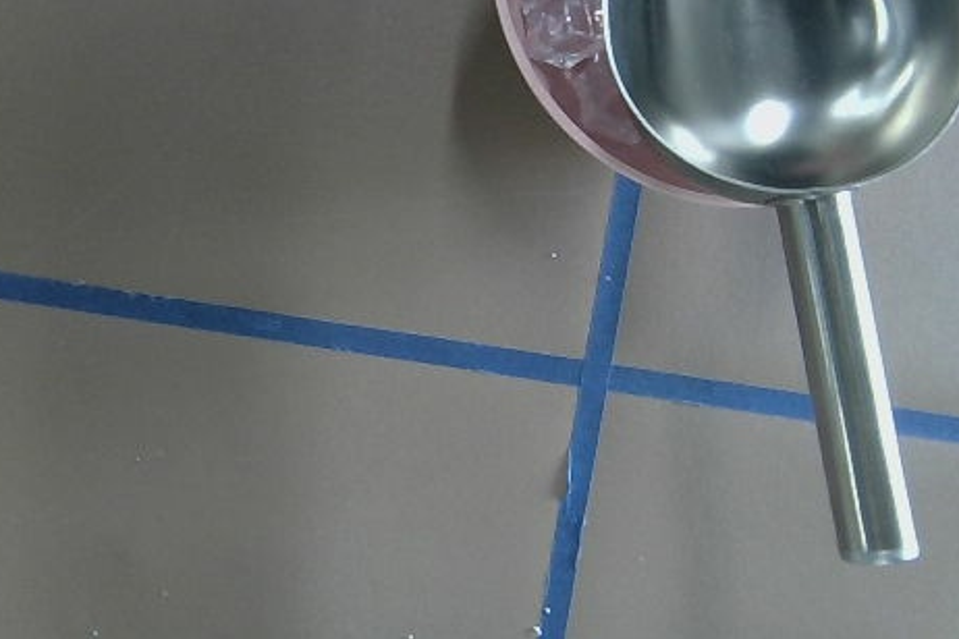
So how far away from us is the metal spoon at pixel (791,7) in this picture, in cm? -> I'd say 27 centimetres.
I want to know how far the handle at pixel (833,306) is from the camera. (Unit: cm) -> 25 centimetres or so.
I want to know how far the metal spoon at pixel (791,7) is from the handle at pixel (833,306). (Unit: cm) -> I'd say 9 centimetres.
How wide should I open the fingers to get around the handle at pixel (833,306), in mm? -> Something like 18 millimetres.
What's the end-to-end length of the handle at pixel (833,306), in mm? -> around 93 millimetres
